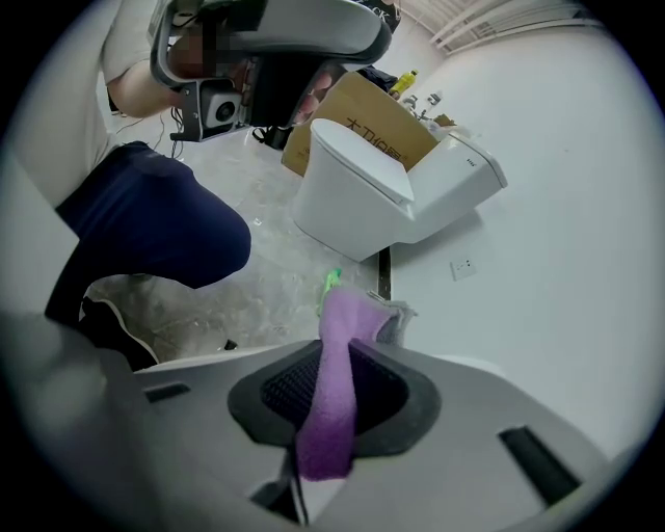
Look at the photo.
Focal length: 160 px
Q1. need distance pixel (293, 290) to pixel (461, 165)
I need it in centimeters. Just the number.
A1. 74.0

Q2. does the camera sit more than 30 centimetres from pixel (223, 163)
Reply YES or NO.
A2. YES.

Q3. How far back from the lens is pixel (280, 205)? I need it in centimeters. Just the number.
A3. 73.1

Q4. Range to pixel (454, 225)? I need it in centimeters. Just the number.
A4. 56.9

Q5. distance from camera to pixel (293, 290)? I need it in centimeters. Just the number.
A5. 59.5

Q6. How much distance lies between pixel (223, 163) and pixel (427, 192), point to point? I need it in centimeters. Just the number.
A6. 98.2

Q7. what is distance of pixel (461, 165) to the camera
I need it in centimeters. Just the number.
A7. 37.4

